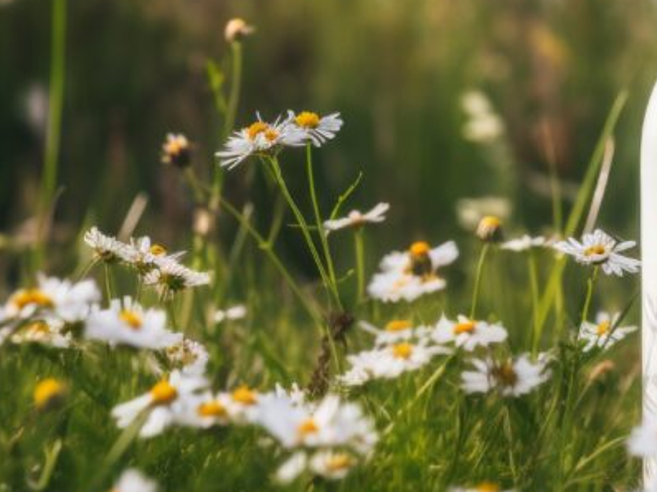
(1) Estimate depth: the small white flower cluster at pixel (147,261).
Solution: ~84.5 cm
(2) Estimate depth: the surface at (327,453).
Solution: ~74.7 cm
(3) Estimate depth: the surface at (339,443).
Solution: ~74.4 cm
